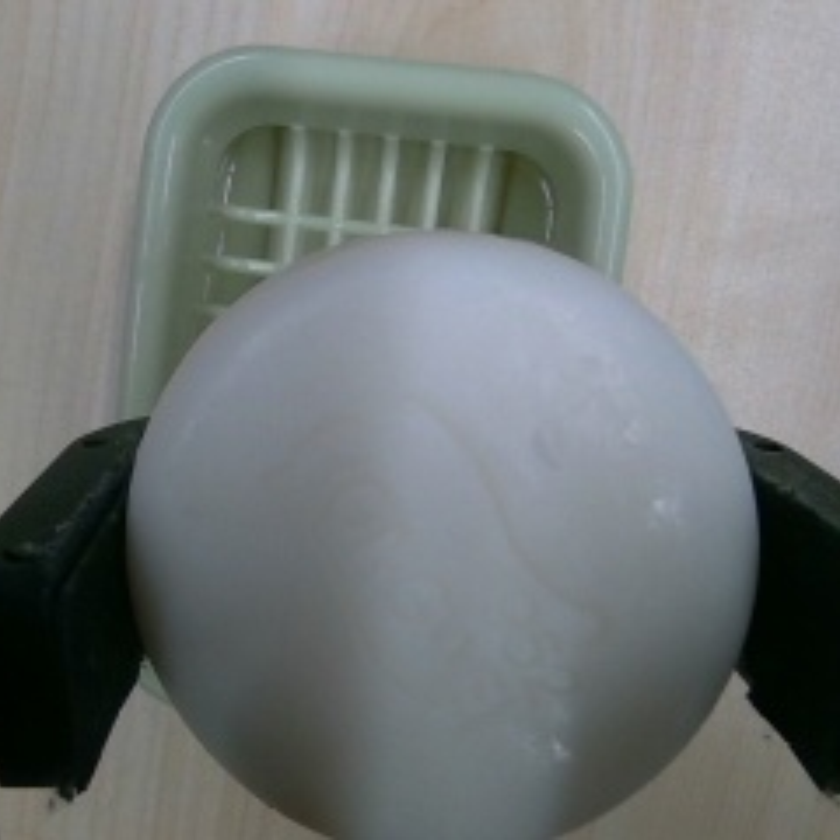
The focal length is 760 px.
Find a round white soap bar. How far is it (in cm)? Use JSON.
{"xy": [442, 512], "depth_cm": 6.7}
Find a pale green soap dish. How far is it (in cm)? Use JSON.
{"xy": [320, 148], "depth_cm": 14.0}
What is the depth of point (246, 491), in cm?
7.0
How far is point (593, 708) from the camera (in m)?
0.069
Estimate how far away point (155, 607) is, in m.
0.076
